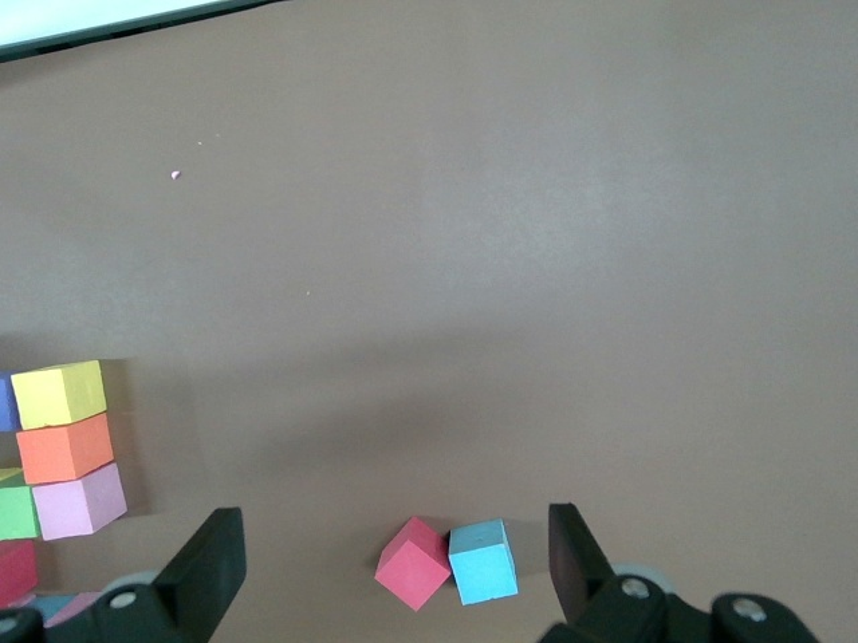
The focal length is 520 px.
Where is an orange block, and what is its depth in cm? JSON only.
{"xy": [58, 454], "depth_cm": 56.6}
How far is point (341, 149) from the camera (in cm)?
57.4
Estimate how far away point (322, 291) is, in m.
0.590
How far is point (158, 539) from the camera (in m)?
0.632
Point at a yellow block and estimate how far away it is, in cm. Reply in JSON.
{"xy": [55, 395], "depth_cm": 55.8}
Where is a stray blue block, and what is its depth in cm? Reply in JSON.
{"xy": [480, 556], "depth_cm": 55.0}
